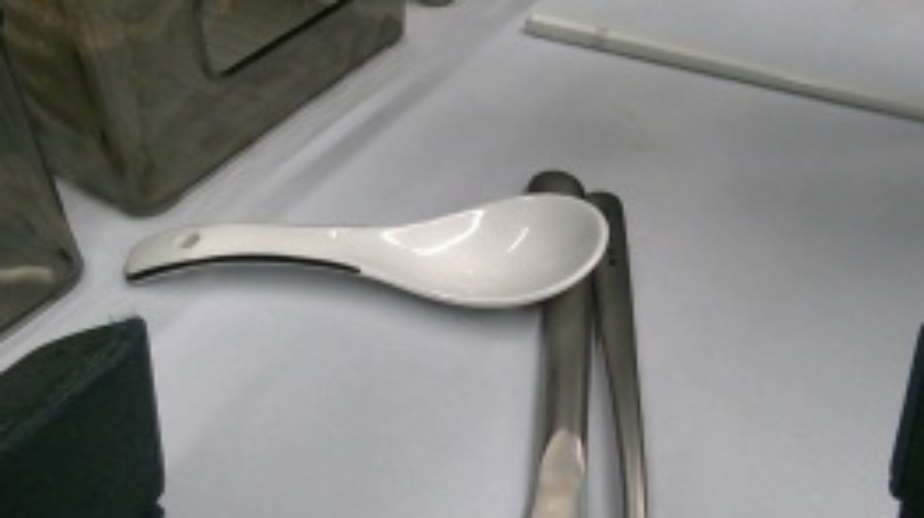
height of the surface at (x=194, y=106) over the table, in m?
0.028
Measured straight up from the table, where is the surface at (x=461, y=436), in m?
0.000
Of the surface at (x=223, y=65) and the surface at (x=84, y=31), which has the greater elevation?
surface at (x=84, y=31)
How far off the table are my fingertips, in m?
0.073
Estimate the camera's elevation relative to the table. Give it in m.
0.158
